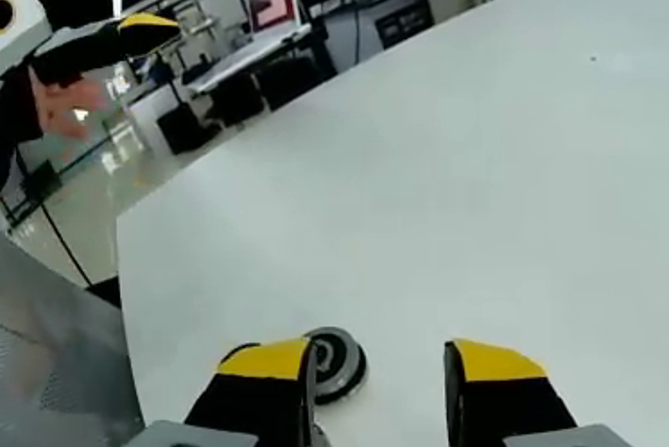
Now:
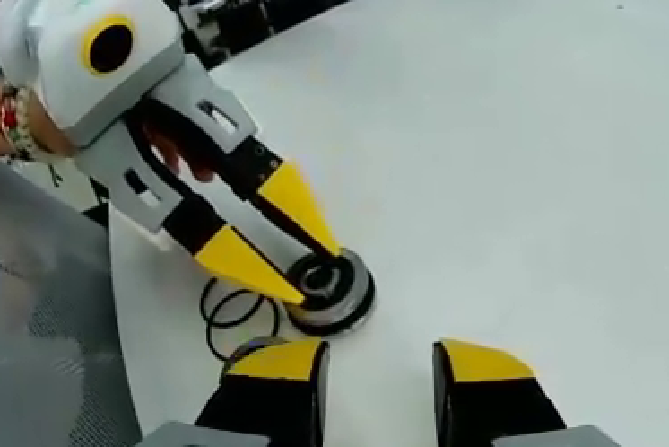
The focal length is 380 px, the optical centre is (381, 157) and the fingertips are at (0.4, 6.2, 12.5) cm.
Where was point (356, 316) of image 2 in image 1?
[350, 386]
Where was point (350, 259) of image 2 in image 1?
[341, 336]
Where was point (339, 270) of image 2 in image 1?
[332, 346]
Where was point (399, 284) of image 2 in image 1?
[391, 343]
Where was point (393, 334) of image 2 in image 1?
[386, 397]
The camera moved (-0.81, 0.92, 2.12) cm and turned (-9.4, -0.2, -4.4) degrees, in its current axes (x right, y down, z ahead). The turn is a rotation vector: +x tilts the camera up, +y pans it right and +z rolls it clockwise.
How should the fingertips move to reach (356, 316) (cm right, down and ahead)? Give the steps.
Match in image 1: (350, 386)
Lens distortion: too large to triangulate
Estimated depth ≈ 15.6 cm
Right of the camera ≈ -1.1 cm
Down from the camera ≈ 7.0 cm
From the fingertips = (right, down, depth) - fingertips = (-1.1, 7.0, 15.6) - (0.4, 6.2, 12.5) = (-1.5, 0.8, 3.1) cm
Would the fingertips close on that exact spot? no
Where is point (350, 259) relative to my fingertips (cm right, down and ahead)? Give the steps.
Match in image 1: (341, 336)
Lens distortion: too large to triangulate
Estimated depth ≈ 16.9 cm
Right of the camera ≈ -1.4 cm
Down from the camera ≈ 4.7 cm
From the fingertips = (right, down, depth) - fingertips = (-1.4, 4.7, 16.9) - (0.4, 6.2, 12.5) = (-1.8, -1.5, 4.4) cm
Would the fingertips close on that exact spot? no
